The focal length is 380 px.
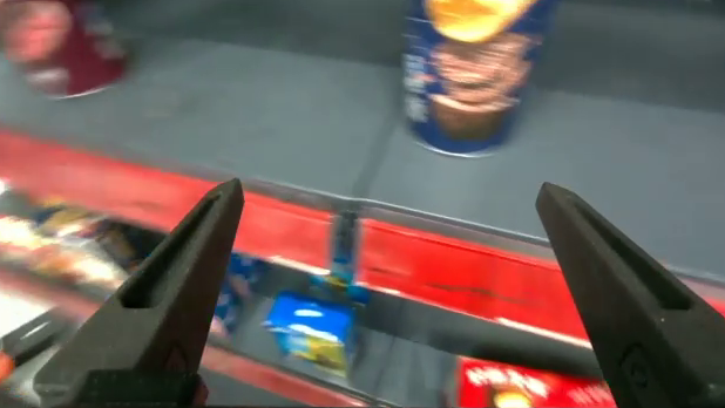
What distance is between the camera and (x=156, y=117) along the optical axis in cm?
26.8

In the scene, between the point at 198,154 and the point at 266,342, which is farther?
the point at 266,342

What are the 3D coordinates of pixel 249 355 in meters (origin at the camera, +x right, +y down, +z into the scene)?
(-0.172, 0.231, 0.581)

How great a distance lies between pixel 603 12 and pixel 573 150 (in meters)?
0.189

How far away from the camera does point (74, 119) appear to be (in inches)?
10.62

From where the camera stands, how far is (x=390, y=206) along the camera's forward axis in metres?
0.204

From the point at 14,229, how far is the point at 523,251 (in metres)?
0.815

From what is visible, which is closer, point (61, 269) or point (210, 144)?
point (210, 144)

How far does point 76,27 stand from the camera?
262 mm

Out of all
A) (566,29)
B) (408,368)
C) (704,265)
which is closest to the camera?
(704,265)

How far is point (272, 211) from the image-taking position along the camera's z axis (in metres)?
0.220

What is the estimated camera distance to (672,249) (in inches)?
6.99

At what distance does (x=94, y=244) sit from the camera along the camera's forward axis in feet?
1.840

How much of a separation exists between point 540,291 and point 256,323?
1.697 feet

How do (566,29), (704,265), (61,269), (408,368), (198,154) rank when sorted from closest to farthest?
(704,265)
(198,154)
(566,29)
(408,368)
(61,269)

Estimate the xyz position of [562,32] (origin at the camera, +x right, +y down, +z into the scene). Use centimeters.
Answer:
(16.4, -14.1, 31.0)

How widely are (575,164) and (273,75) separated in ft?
0.721

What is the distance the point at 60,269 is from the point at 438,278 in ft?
2.403

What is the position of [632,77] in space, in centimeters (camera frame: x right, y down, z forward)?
(18.9, -8.8, 26.4)

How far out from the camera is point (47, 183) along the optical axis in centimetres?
27.2

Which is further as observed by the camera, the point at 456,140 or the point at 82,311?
the point at 82,311

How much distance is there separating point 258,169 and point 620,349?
0.640 ft

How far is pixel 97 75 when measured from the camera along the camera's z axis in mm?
284
